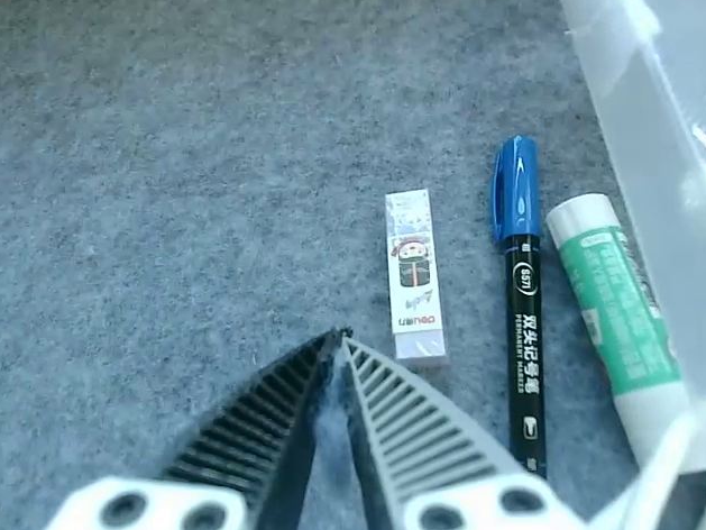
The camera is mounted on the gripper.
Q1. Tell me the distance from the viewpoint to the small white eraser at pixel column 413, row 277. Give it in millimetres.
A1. 171 mm

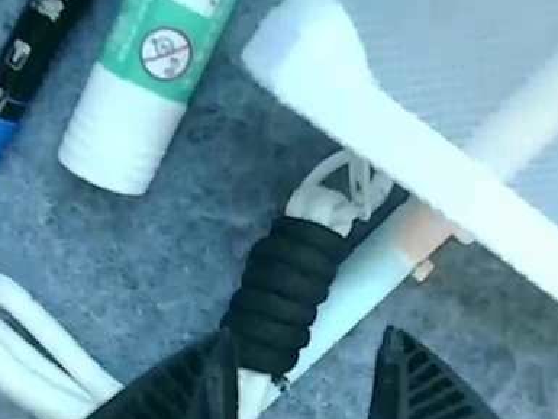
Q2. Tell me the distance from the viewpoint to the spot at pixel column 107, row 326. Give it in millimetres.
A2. 156 mm

